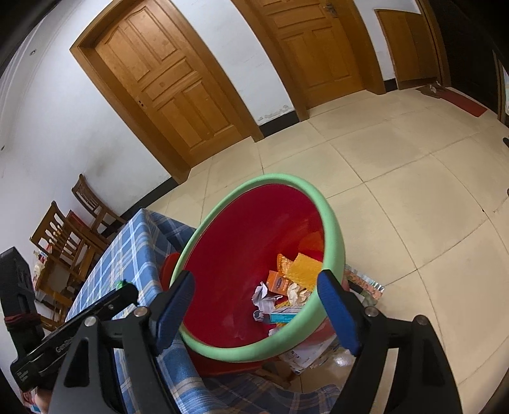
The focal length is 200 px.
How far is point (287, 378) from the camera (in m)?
0.49
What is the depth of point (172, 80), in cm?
130.9
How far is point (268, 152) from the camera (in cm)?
142.9
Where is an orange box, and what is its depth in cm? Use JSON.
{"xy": [278, 283], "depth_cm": 39.1}
